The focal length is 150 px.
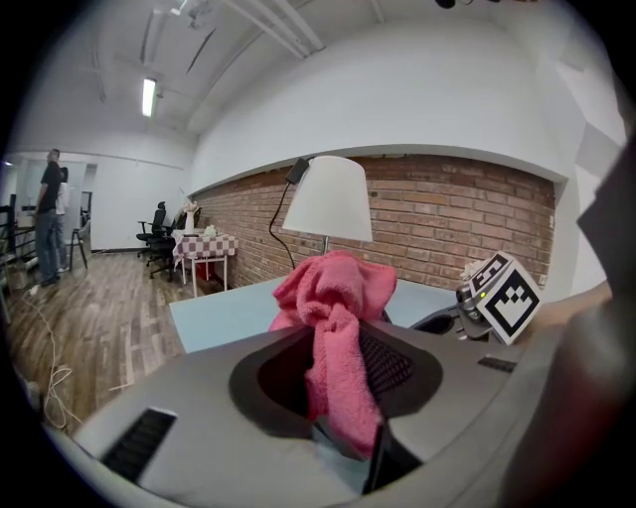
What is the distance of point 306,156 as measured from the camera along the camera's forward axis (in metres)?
0.868

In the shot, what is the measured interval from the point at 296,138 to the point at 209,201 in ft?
6.773

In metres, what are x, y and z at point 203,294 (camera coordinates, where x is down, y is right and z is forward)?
(0.512, -1.446, 1.451)

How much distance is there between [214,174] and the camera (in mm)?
1641

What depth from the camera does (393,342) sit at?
0.227 feet

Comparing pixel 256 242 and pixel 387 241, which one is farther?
pixel 256 242

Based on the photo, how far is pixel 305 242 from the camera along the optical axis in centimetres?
104.3

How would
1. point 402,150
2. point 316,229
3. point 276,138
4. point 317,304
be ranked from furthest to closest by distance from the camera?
point 276,138 → point 402,150 → point 316,229 → point 317,304

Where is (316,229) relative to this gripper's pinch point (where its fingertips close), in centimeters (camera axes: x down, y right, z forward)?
(-9.2, -2.4, 15.6)

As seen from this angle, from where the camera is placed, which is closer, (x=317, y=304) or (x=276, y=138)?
(x=317, y=304)

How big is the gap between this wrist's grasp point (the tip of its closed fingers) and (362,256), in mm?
762

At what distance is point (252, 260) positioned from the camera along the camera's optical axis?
137.0 cm

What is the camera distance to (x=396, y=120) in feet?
1.881

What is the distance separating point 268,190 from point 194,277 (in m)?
1.089

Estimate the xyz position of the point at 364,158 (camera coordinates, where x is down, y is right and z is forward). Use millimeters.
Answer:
(-564, 234, 808)

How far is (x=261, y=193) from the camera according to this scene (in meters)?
1.294

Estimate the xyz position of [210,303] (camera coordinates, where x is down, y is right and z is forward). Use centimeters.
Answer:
(13.1, -28.9, 31.1)

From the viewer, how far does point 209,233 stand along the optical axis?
1.295m

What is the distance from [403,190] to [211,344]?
36.89 inches

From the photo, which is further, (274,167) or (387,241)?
(274,167)

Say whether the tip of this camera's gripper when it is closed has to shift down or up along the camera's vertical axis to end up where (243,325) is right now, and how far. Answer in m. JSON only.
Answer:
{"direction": "down", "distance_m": 0.102}

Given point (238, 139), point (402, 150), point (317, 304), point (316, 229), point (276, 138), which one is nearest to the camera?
point (317, 304)

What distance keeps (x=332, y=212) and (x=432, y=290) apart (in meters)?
0.652

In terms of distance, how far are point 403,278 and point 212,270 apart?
90.93 inches

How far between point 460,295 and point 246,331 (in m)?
0.363

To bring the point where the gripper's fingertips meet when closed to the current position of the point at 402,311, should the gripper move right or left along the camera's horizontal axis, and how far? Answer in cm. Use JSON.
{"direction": "right", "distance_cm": 22.5}

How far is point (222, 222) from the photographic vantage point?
1737 millimetres
